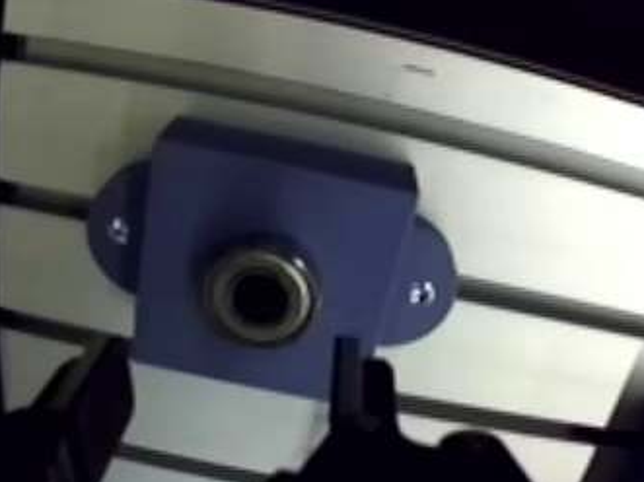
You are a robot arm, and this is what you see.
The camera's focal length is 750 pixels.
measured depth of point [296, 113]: 22 cm
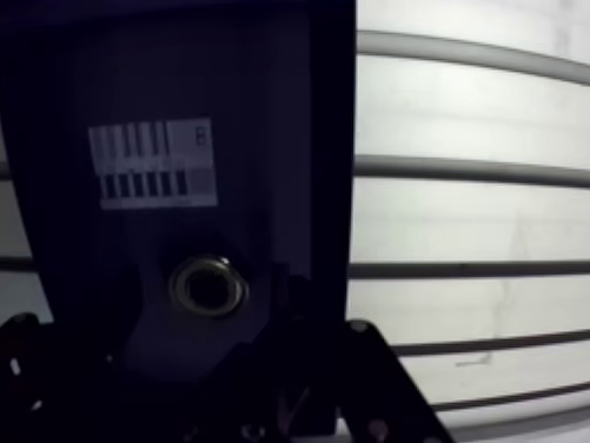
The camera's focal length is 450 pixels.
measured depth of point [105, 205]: 18 cm
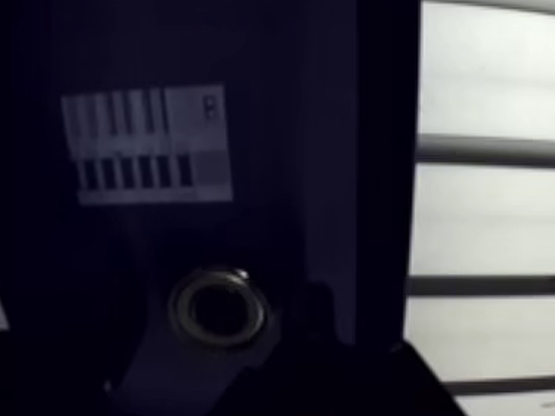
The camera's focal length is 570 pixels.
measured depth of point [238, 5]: 15 cm
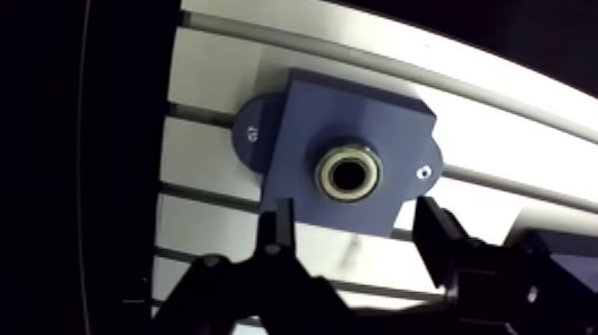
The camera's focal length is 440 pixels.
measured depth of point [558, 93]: 23 cm
